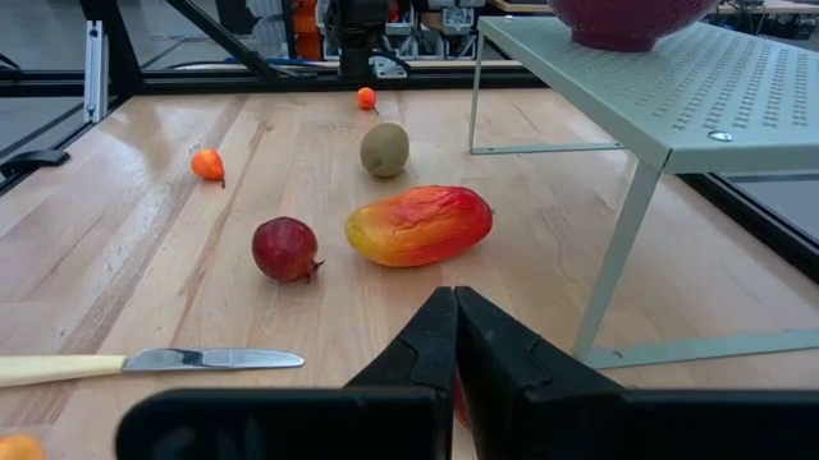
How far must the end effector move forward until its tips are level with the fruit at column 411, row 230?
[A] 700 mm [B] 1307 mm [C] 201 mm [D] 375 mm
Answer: [C]
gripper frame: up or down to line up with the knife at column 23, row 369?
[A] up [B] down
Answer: [B]
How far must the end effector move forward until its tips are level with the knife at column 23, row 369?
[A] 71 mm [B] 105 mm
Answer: [B]
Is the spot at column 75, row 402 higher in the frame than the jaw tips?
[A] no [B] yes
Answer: [A]
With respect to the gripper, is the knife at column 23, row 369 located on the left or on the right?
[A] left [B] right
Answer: [A]
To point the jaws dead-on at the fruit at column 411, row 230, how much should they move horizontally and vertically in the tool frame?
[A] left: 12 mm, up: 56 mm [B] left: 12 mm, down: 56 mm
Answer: [B]
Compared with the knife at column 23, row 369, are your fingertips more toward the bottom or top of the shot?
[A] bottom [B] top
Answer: [B]
